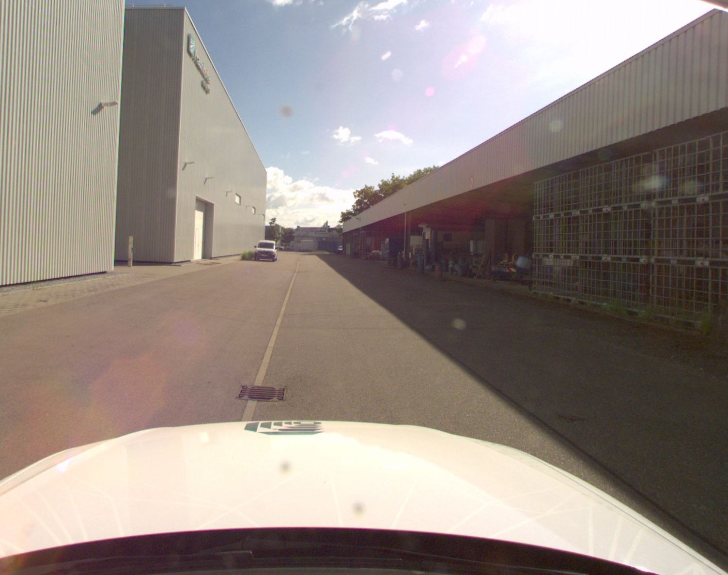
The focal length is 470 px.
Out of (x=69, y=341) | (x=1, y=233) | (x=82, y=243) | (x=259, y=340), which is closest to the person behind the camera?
(x=69, y=341)

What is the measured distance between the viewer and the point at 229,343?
716 centimetres

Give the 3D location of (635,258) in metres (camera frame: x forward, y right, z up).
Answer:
(12.00, 5.94, 0.71)

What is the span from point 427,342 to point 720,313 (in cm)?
413

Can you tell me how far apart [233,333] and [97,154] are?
35.2 ft

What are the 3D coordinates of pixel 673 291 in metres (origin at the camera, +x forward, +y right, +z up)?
(10.30, 5.72, -0.01)

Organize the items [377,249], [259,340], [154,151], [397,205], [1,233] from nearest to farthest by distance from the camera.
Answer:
[259,340], [1,233], [154,151], [397,205], [377,249]

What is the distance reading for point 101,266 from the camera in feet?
50.6

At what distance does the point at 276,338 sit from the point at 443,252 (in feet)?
84.6

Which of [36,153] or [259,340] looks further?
[36,153]

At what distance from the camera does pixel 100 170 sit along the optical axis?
48.4 ft

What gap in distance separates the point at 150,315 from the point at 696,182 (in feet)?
37.6

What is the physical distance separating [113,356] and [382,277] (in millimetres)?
18435

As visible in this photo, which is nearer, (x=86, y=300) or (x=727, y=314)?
(x=727, y=314)

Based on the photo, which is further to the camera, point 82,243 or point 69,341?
point 82,243

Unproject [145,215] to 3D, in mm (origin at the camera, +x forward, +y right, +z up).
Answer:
(24404, -12356, 3918)

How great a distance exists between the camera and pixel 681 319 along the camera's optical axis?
10.1m

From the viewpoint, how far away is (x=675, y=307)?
33.3 feet

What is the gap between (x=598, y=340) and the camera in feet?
28.2

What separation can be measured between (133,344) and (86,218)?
9990 mm

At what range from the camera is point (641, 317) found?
11.1m

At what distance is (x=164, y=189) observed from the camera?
24.4 m

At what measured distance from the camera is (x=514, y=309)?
1245 cm
